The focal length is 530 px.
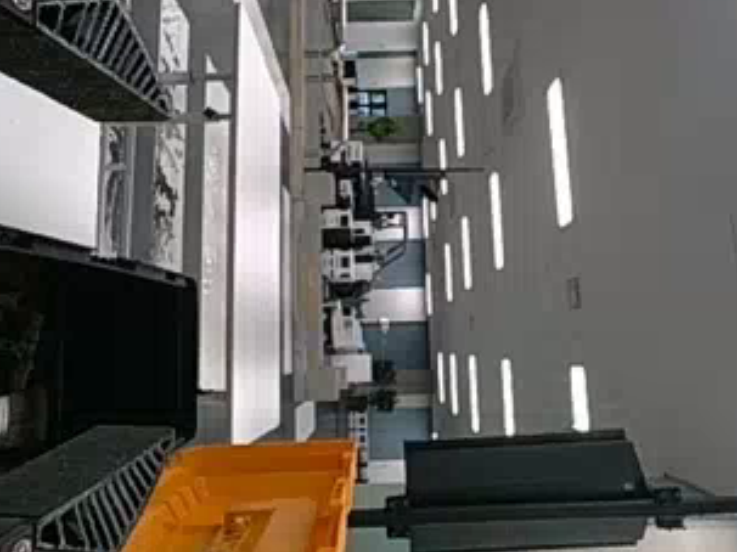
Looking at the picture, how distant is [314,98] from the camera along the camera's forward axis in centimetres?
783.5

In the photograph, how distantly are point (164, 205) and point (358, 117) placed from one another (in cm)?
732.4

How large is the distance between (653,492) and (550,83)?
4.119 meters

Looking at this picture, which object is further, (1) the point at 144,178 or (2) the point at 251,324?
(1) the point at 144,178

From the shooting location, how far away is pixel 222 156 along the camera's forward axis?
3.803 metres

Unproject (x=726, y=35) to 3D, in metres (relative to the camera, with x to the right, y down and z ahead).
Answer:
(1.717, -1.159, 2.504)

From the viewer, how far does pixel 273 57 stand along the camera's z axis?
19.239 ft

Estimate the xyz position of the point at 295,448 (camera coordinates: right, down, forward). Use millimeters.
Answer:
(-79, 186, 569)

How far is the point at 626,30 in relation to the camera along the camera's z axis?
11.292ft

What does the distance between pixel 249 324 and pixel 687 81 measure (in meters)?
2.718

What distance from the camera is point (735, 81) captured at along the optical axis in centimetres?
243.5

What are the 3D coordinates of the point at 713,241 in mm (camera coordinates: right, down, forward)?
(1706, -169, 2592)

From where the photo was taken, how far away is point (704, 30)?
2668 mm

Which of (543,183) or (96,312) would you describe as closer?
(96,312)

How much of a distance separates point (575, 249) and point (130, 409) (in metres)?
4.262

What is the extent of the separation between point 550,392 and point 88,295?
16.195 ft

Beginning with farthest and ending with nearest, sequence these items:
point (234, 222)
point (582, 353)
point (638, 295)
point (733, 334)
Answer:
point (582, 353) > point (638, 295) > point (733, 334) > point (234, 222)

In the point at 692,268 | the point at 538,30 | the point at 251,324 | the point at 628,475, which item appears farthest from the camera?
the point at 538,30

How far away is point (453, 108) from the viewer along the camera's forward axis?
8694mm

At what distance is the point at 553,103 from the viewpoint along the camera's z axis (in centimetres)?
453.3

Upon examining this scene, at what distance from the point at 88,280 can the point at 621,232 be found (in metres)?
3.598

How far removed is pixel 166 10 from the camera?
8.997 ft

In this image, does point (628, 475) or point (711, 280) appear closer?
point (628, 475)
